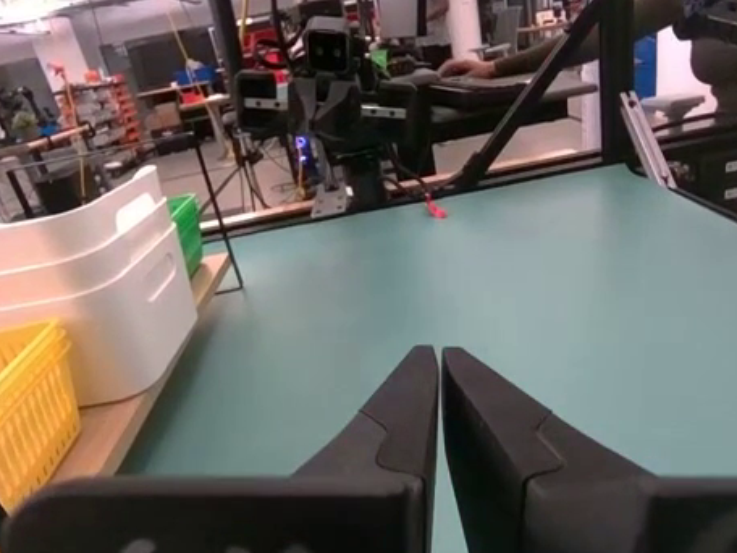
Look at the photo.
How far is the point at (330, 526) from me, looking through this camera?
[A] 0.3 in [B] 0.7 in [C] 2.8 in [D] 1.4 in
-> [D] 1.4 in
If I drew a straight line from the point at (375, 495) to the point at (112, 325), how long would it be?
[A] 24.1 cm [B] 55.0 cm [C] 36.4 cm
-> [C] 36.4 cm
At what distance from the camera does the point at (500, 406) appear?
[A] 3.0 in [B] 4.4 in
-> [A] 3.0 in
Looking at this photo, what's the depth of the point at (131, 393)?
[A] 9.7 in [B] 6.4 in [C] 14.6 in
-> [C] 14.6 in
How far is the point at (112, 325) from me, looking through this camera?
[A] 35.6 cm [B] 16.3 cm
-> [A] 35.6 cm
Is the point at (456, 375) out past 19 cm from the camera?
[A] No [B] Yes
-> [A] No
